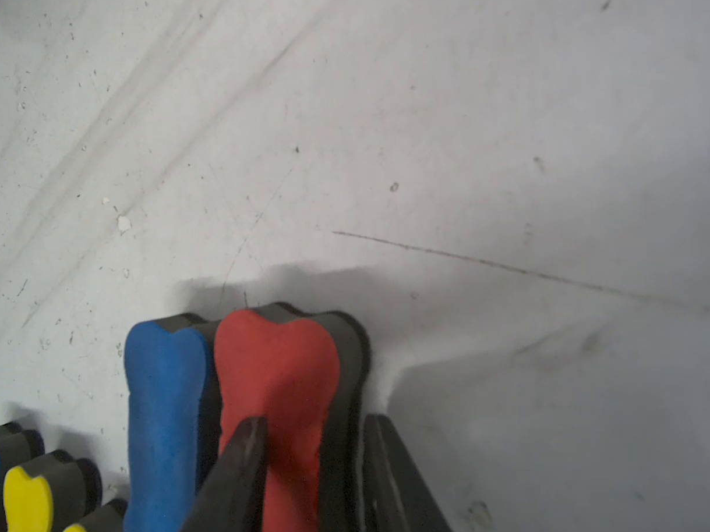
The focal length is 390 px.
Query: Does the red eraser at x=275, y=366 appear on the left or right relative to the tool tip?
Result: left
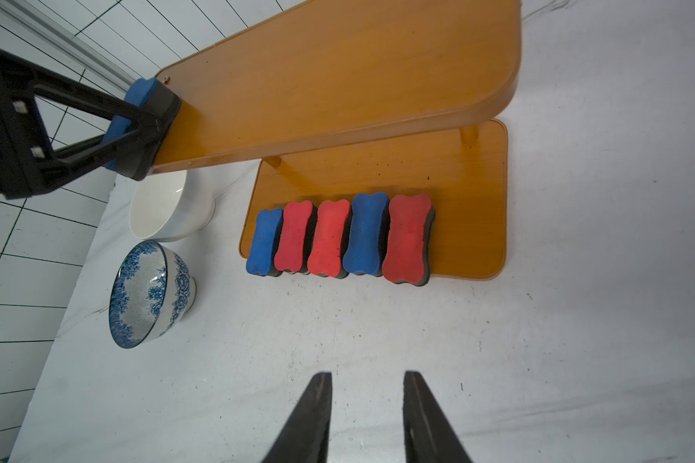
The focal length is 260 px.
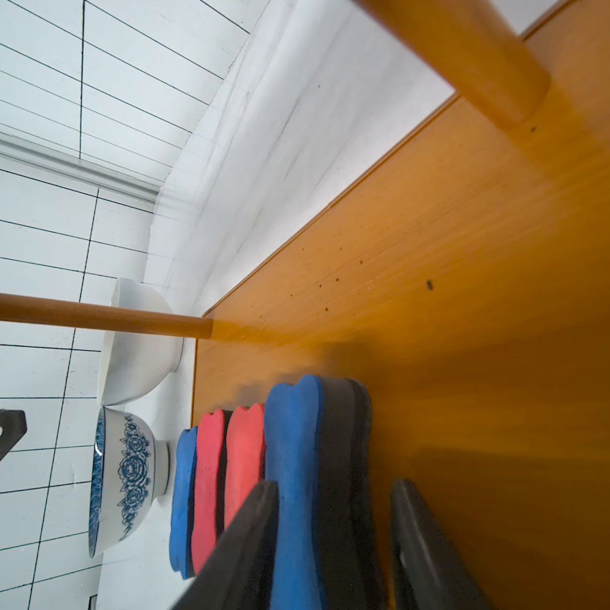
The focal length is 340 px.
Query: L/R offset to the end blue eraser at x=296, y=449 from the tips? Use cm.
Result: left by 1.2
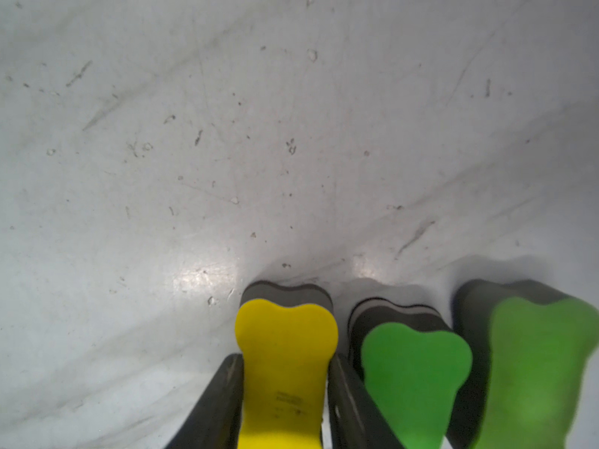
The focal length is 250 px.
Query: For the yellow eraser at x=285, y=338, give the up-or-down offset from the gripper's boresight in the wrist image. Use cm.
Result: up by 1.7
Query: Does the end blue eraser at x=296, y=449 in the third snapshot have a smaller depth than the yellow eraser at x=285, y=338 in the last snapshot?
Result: no
